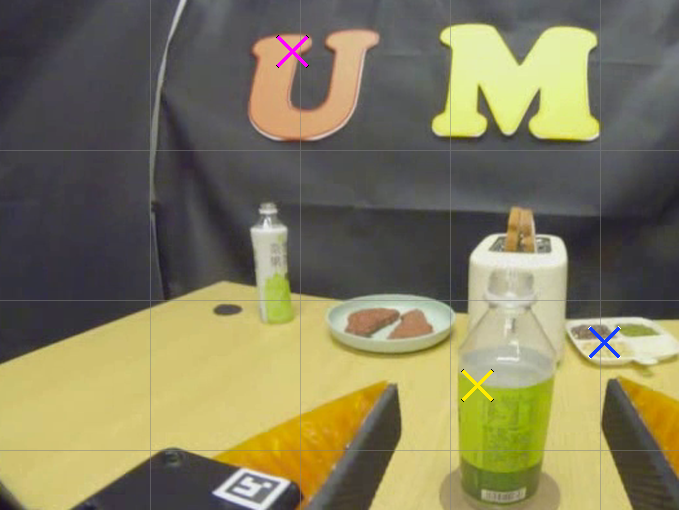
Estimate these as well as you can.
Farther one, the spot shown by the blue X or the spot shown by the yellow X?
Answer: My answer is the spot shown by the blue X.
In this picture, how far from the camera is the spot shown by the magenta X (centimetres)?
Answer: 85.6cm from the camera.
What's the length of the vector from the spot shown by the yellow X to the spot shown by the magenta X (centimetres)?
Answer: Straight line: 90.3cm.
